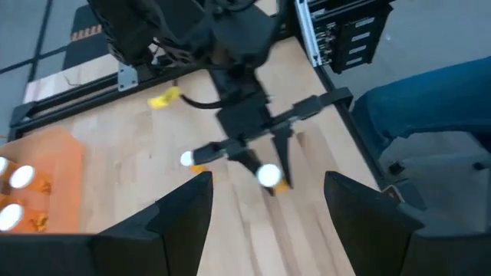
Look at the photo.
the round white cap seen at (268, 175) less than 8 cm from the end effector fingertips no
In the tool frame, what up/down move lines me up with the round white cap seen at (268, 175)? down by 7.9 cm
